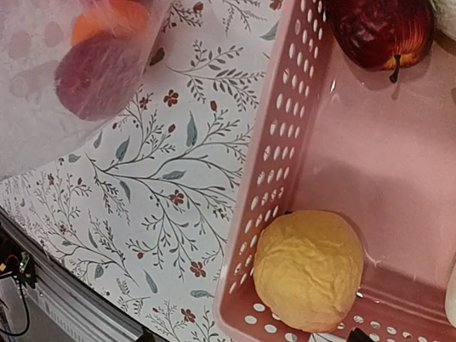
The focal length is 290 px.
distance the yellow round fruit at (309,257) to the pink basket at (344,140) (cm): 9.7
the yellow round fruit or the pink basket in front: yellow round fruit
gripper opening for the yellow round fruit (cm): 6.6
